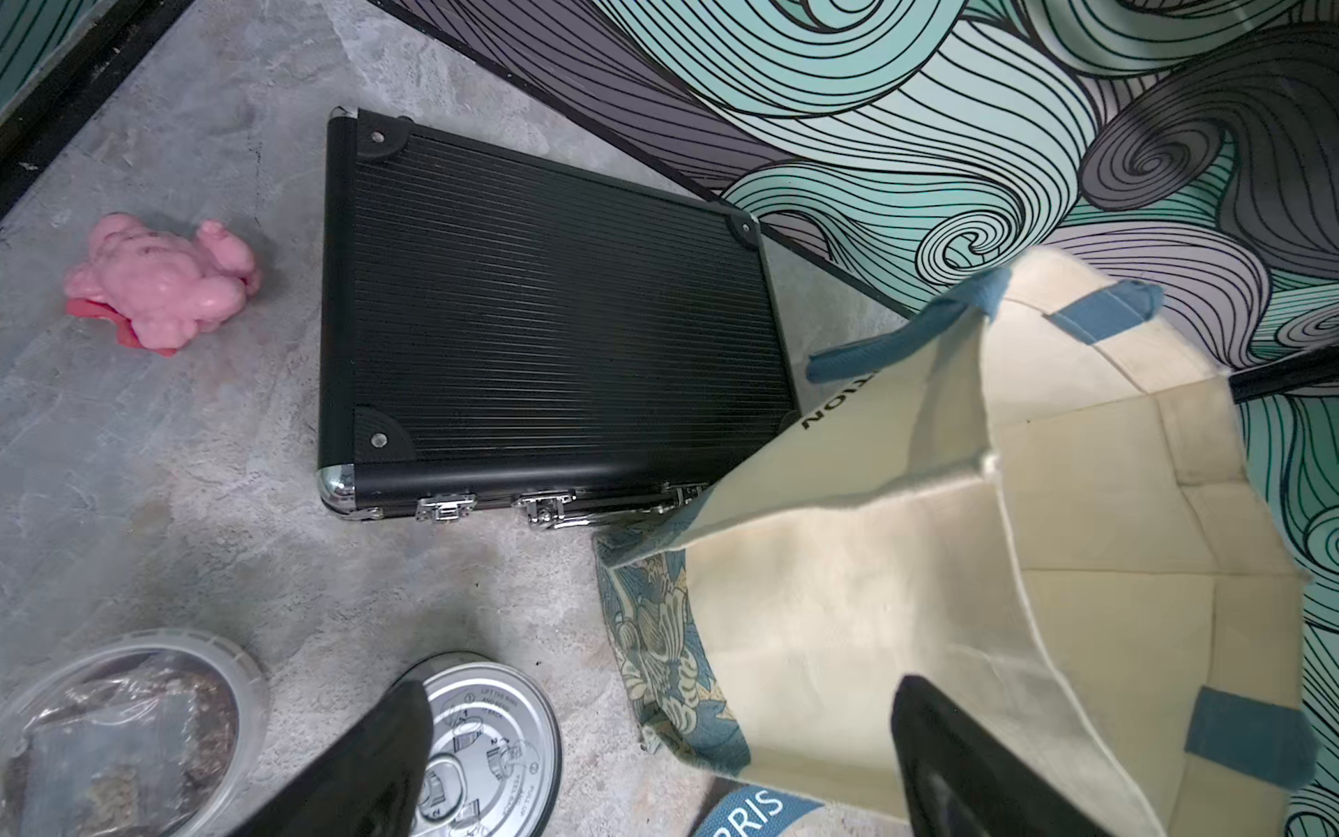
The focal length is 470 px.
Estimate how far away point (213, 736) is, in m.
0.159
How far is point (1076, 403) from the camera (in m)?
0.308
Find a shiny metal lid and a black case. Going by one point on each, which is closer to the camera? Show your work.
Shiny metal lid: pixel (495, 757), depth: about 18.2 cm
Black case: pixel (555, 367), depth: about 26.3 cm
Depths: 18.2 < 26.3
Answer: shiny metal lid
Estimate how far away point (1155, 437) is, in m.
0.286
